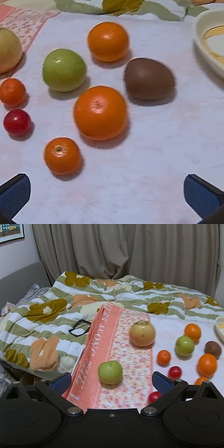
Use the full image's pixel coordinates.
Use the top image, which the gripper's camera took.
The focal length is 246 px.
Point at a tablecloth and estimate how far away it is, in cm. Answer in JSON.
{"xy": [168, 153], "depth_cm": 25.1}
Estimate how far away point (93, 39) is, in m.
0.316
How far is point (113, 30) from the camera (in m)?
0.312
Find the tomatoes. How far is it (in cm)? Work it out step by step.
Position in the image: (17, 122)
Endpoints: (17, 109), (17, 136)
Apparent span = 136 - 109 = 27 px
Real span ≈ 3.0 cm
Distance = focal length × real span / apparent span = 246 × 3.0 / 27 = 27.3 cm
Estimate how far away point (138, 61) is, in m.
0.284
